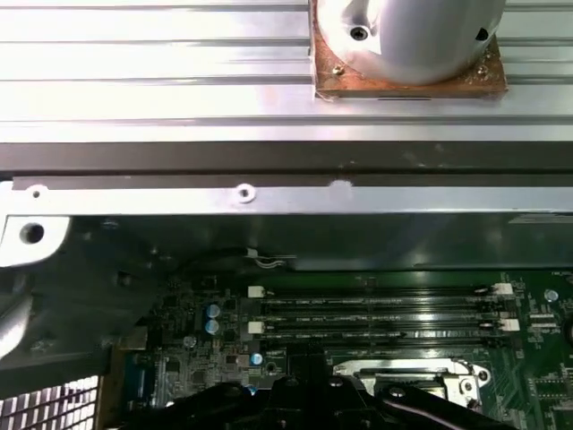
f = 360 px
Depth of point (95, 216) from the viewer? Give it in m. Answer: 0.086 meters.
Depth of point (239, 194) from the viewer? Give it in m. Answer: 0.085 meters.
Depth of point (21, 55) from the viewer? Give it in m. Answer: 0.290 meters.
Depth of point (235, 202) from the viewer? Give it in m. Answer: 0.085 meters.
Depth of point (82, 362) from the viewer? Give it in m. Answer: 0.161 meters.
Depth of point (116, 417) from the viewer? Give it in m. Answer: 0.188 meters.
